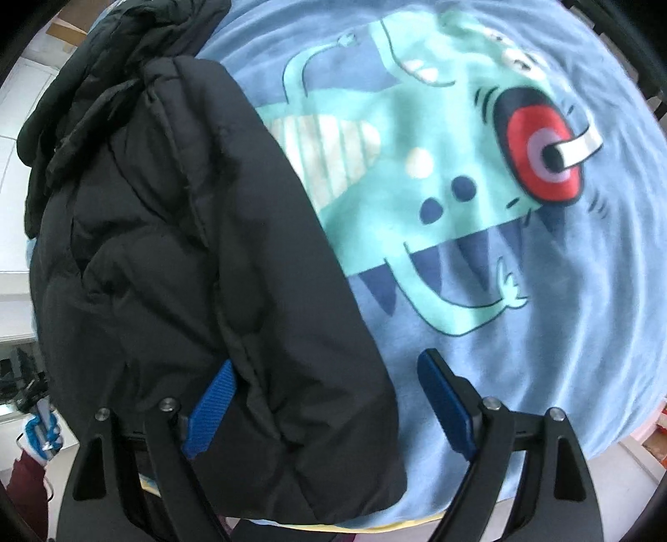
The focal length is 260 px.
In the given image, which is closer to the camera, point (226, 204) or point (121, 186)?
point (226, 204)

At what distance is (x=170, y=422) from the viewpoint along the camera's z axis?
0.060 meters

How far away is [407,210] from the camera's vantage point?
114 mm

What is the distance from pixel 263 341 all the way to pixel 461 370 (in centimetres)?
9.5

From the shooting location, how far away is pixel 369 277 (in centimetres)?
12.1

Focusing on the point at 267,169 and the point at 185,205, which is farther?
the point at 185,205

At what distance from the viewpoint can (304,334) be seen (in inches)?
3.50

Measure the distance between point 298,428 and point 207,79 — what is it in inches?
7.07

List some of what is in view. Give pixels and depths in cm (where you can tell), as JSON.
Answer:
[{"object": "blue cartoon-print blanket", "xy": [584, 292]}, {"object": "black puffer jacket", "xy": [175, 249], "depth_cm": 11.2}]

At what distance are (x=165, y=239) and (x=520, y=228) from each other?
7.17 inches

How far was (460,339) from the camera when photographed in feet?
0.364

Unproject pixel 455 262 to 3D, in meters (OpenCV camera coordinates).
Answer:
(0.060, -0.009, 0.111)

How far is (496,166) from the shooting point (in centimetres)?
9.9

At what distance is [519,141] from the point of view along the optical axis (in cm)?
9.0

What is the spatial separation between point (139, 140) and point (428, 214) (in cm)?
17.8

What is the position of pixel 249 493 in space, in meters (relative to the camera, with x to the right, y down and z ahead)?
(-0.040, 0.106, 0.089)

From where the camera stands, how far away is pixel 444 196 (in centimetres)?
10.9
